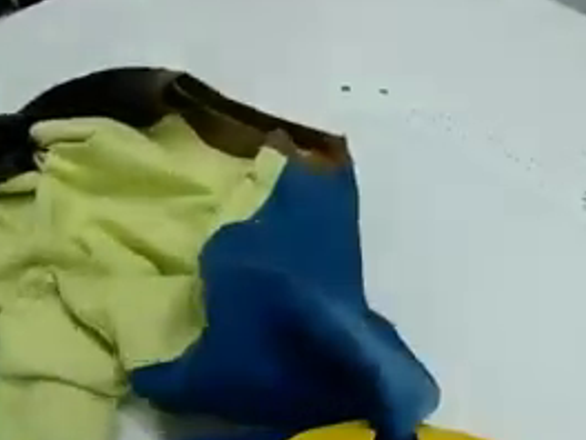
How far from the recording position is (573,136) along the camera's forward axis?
375 millimetres

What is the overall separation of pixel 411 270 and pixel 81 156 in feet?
0.706

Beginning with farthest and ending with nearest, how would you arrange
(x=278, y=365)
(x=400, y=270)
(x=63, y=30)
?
(x=63, y=30)
(x=400, y=270)
(x=278, y=365)

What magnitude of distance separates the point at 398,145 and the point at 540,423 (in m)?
0.223

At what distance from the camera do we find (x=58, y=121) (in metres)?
0.293

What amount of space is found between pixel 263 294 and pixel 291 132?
17.0cm

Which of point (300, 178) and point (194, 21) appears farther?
point (194, 21)

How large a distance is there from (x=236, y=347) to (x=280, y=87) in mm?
281

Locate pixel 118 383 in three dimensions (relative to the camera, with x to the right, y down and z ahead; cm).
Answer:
(-8.3, 7.4, 19.7)

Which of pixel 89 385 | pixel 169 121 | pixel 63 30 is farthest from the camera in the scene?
pixel 63 30

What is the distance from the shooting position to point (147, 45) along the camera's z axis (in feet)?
1.448

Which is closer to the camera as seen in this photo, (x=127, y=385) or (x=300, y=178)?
(x=127, y=385)

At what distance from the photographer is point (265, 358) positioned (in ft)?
0.486

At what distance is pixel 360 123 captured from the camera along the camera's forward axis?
0.360 m

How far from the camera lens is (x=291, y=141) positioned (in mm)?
301

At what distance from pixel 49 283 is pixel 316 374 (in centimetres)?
15.9

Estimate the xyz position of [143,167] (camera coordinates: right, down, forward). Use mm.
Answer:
(-91, -30, 272)

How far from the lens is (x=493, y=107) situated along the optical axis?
0.394 meters

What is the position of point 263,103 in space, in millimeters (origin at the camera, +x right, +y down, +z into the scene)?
(-26, -94, 372)

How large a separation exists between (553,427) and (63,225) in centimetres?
28.0

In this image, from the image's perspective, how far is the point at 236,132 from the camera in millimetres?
305

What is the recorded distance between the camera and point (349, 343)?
0.130 meters

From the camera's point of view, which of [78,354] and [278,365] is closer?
[278,365]
